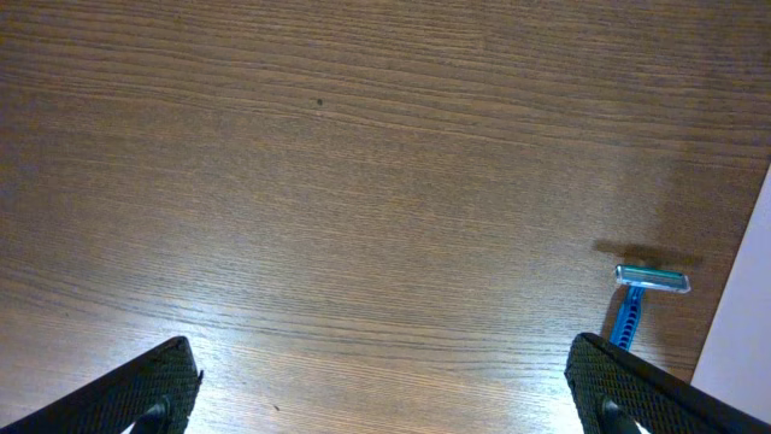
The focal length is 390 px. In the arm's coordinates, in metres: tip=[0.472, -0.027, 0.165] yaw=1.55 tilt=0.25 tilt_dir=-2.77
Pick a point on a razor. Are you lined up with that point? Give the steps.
Razor: at (641, 277)
Where the gripper would land: (409, 210)
Error right in the image ~ 0.146 m
Error up in the image ~ -0.035 m
Image right, in the arm's axes = (cos(yaw), sin(yaw)) = (cos(1.55), sin(1.55)) = (0.021, 1.000)
Image up, in the arm's axes = (-sin(yaw), cos(yaw)) = (-1.000, 0.021)
Move = error right * image right + error up * image up = 0.146 * (0.021, 1.000) + (-0.035) * (-1.000, 0.021) = (0.038, 0.145) m
New position = tip + move = (0.472, -0.027) + (0.038, 0.145) = (0.510, 0.118) m
Distance to move = sqrt(0.038**2 + 0.145**2) = 0.150 m
Lined up (within 0.02 m)? 0.150 >= 0.02, so no
